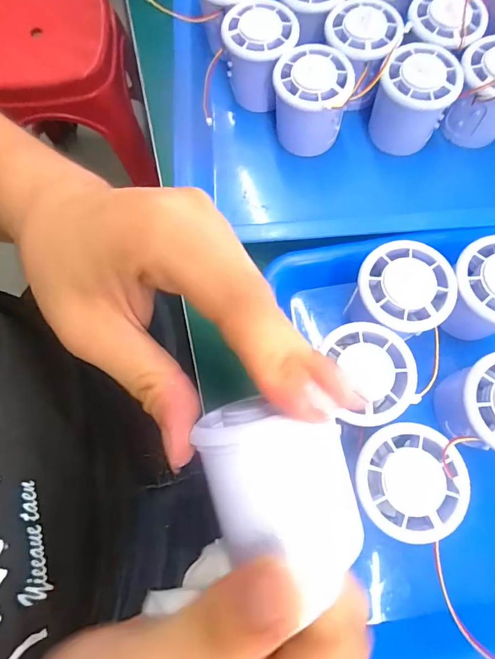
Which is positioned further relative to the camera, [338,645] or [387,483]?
[387,483]

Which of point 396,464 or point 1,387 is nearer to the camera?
point 396,464

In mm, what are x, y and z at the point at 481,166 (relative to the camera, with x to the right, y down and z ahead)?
(204, -142, 328)

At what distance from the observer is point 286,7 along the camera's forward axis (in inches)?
11.14

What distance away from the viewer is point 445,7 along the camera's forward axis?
0.267 metres

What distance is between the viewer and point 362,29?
10.64 inches

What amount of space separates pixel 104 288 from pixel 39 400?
0.191 meters

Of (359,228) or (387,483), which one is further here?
(359,228)

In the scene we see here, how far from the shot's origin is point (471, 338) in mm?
267

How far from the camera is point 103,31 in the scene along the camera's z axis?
0.776 meters

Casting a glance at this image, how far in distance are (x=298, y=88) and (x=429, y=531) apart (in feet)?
0.918

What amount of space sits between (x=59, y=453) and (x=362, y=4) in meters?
0.392

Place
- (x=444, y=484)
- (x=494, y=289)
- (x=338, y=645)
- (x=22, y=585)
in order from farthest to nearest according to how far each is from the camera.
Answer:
(x=22, y=585) > (x=494, y=289) > (x=444, y=484) > (x=338, y=645)

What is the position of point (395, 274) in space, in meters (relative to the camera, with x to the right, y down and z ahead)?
(0.088, -0.033, 0.229)

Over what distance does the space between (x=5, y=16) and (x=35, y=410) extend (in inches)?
34.28

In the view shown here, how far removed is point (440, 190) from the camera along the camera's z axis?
344 millimetres

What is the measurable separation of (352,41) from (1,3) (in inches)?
32.88

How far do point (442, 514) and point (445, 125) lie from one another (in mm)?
278

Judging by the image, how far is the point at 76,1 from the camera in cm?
76.1

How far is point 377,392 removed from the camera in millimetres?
213

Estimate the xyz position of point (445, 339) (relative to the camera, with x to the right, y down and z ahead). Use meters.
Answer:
(0.141, 0.007, 0.274)

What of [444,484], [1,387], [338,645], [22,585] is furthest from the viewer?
[1,387]

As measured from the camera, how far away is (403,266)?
22.9 cm
